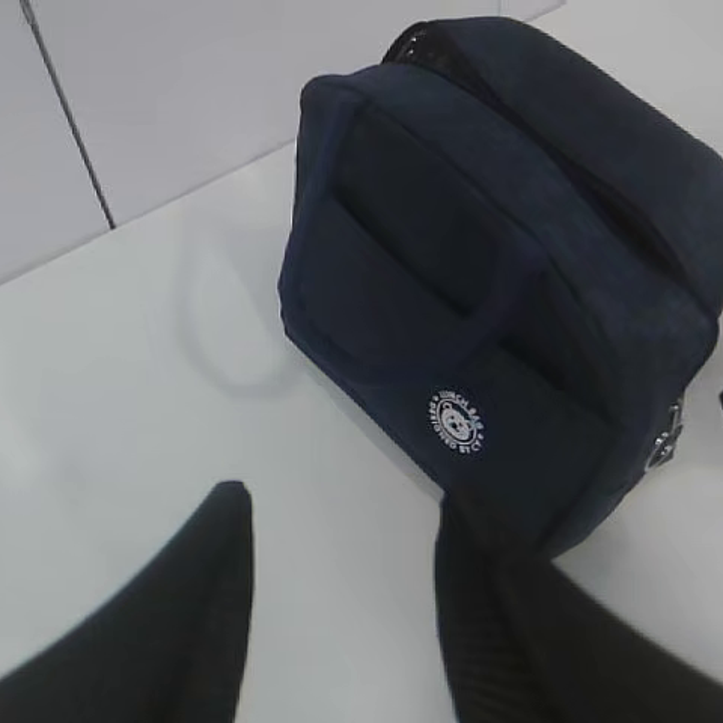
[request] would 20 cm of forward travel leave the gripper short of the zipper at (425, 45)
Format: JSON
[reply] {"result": true}
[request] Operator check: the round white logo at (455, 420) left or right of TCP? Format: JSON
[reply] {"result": "right"}
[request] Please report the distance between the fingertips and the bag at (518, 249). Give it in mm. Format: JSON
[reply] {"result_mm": 202}
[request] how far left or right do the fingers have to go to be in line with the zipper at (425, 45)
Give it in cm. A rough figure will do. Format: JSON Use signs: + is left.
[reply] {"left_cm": -4}
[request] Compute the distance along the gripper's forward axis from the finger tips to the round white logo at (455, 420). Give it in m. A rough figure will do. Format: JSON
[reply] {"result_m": 0.23}
